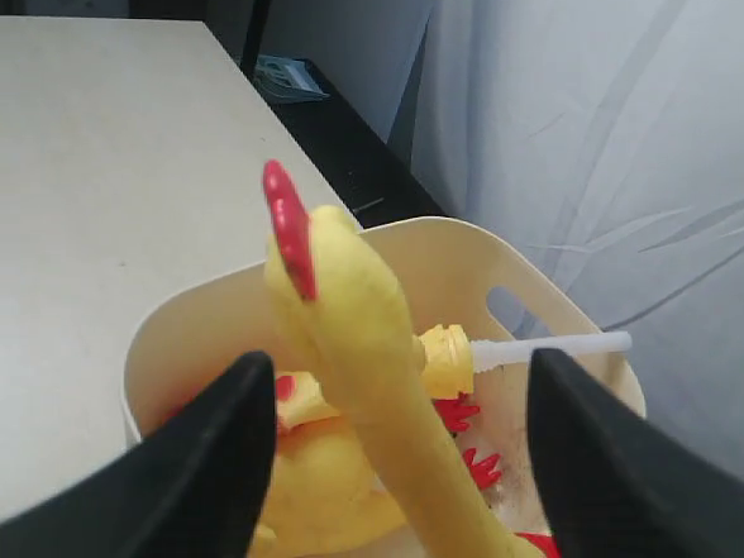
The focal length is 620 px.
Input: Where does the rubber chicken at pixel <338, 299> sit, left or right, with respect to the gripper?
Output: left
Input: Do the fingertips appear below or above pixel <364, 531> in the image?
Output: above
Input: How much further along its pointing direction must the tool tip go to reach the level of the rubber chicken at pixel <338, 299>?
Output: about 3.3 cm
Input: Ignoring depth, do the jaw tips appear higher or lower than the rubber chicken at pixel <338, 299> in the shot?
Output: lower
